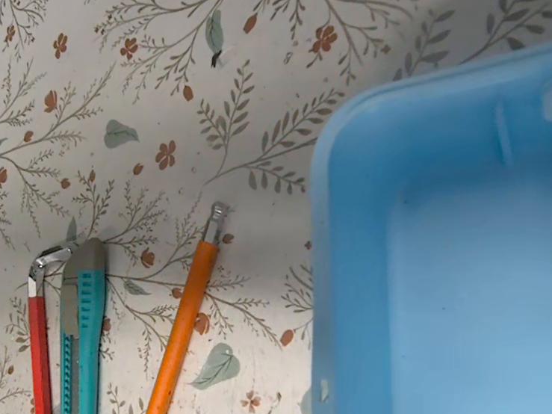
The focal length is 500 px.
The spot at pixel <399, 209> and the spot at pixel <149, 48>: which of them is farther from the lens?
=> The spot at pixel <149, 48>.
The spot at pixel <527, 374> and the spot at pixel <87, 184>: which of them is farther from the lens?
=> The spot at pixel <87, 184>.
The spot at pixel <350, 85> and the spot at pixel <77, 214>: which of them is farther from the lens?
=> The spot at pixel <77, 214>.
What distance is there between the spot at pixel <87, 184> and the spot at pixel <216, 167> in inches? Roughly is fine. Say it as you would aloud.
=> Four inches.
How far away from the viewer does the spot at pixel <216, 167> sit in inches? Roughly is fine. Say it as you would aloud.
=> Twelve inches.
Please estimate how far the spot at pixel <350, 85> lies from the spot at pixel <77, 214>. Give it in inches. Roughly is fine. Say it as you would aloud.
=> Eight inches.
